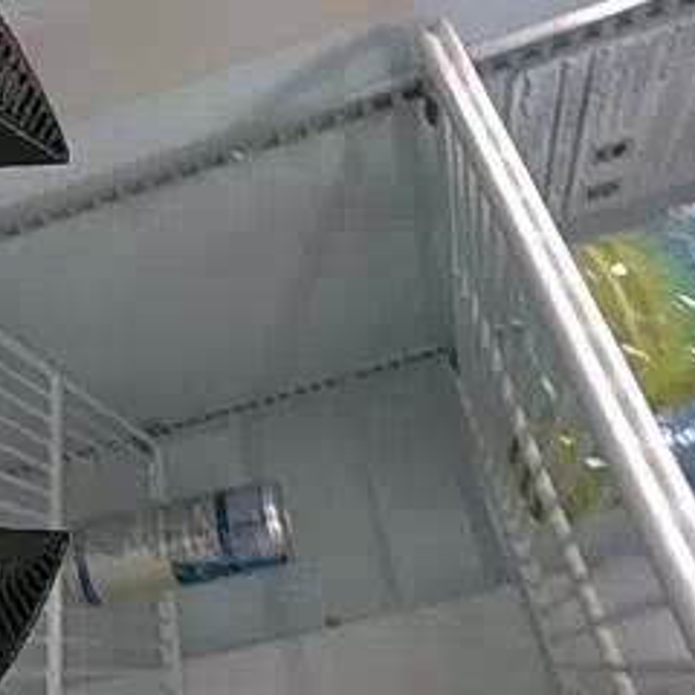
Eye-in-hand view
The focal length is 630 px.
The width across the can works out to 0.047 meters.
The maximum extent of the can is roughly 0.130 meters.
